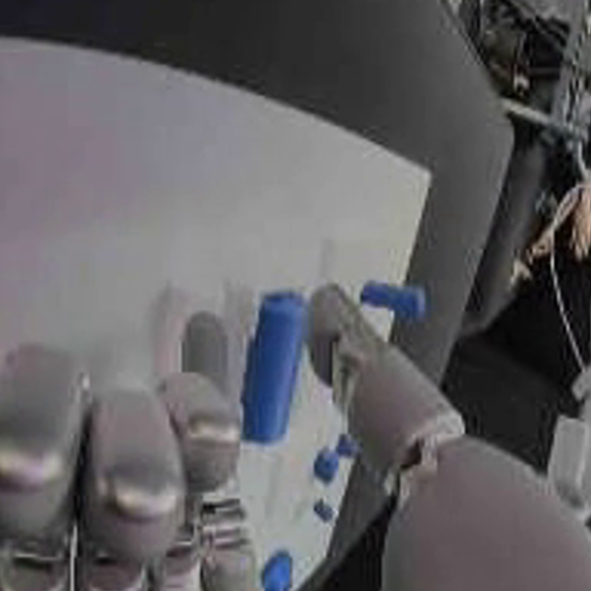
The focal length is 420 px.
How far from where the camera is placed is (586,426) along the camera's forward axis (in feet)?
0.993

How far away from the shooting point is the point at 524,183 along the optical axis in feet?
4.809

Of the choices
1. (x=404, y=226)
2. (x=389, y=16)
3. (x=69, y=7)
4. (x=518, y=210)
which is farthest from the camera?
(x=518, y=210)

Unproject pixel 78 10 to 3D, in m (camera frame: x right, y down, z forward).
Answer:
(-0.060, -0.070, 0.105)

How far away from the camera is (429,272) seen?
1.512ft

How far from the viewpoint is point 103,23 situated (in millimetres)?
113

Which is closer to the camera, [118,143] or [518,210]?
[118,143]

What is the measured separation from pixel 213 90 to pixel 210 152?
0.019 m

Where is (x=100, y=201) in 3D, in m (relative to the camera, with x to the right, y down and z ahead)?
(-0.062, -0.027, 0.126)

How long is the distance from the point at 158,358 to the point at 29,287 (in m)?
0.062

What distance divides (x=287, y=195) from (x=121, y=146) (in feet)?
0.304

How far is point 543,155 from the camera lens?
145.0 cm

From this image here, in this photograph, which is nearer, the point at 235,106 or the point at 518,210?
the point at 235,106

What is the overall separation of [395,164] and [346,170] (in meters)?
0.070

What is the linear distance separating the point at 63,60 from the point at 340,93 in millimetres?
153

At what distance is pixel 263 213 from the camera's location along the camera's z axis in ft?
0.637

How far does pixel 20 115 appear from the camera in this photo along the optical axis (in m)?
0.098

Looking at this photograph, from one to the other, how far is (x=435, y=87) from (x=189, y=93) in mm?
251

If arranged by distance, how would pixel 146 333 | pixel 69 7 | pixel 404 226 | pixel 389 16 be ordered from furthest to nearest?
pixel 404 226 → pixel 389 16 → pixel 146 333 → pixel 69 7

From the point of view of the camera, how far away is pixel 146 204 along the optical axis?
0.462ft

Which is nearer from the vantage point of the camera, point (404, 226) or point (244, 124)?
point (244, 124)

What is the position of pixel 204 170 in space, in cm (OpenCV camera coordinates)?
(-3.4, -3.9, 15.9)

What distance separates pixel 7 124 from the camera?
3.75 inches
